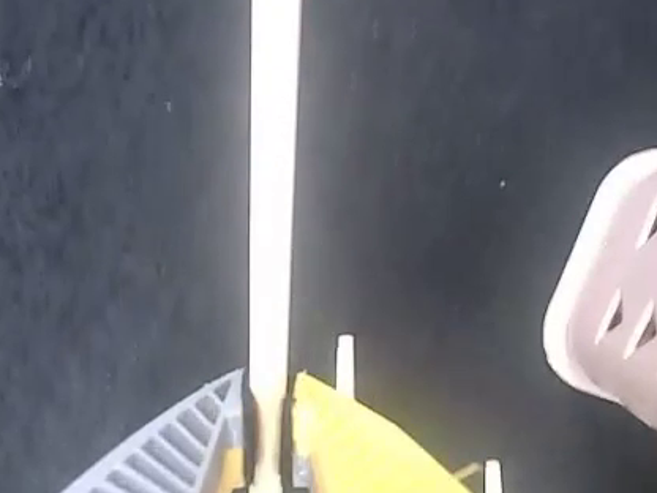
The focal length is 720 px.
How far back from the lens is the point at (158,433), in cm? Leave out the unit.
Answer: 11.0
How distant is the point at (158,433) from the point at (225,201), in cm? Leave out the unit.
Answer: 9.0
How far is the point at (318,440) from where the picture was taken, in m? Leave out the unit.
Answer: 0.118
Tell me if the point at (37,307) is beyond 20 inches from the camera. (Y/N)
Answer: N
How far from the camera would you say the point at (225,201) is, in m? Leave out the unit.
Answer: 0.190
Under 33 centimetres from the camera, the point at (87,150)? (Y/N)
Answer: Y
